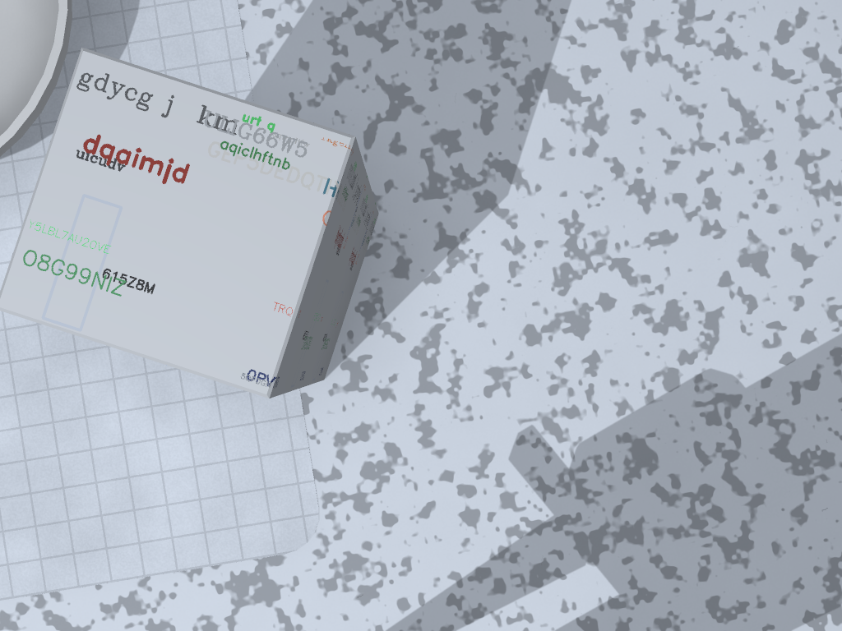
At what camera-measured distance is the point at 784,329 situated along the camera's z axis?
50.1 cm

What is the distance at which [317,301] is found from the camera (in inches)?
14.22

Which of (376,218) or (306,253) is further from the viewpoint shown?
(376,218)

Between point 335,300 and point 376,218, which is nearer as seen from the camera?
point 335,300

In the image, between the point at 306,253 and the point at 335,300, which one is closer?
the point at 306,253

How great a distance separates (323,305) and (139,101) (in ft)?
0.30

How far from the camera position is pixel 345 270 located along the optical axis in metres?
0.43

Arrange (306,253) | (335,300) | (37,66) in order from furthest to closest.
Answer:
1. (37,66)
2. (335,300)
3. (306,253)

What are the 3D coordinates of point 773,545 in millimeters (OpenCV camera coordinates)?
(133, 87, 499)

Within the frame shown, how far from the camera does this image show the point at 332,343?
0.48 meters

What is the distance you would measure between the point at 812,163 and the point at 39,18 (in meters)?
0.29

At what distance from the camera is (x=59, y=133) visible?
0.32 m

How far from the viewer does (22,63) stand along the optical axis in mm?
494

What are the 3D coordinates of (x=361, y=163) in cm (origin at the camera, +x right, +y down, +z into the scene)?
(-1.6, -4.1, 35.7)

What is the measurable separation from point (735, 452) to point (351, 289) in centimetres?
15.7

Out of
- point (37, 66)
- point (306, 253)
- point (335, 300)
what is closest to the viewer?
point (306, 253)

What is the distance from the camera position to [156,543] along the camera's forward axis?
49.9 cm

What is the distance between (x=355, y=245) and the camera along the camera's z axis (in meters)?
0.43

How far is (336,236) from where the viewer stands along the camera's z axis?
1.162 ft

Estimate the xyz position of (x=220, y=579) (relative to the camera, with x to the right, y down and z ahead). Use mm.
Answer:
(-75, 99, 499)

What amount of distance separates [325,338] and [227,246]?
0.12 meters

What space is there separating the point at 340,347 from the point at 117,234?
0.19 metres

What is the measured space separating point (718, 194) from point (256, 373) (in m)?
0.25
